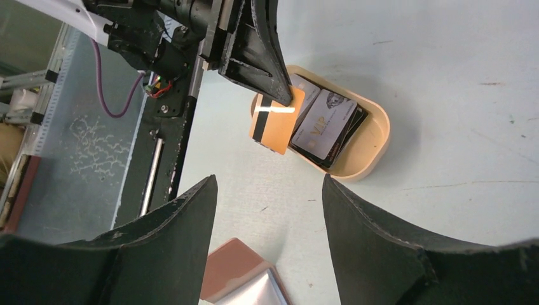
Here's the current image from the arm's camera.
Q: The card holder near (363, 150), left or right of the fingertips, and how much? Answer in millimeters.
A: My estimate is 119 mm right.
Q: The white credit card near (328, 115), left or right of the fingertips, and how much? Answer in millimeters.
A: My estimate is 77 mm right.
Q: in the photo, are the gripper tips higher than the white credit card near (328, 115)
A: No.
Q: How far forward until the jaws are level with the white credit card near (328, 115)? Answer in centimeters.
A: 18.4 cm ahead.
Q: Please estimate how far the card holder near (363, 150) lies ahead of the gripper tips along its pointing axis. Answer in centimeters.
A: Around 14.0 cm forward.
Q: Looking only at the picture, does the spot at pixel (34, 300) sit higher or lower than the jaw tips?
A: The spot at pixel (34, 300) is lower in the picture.
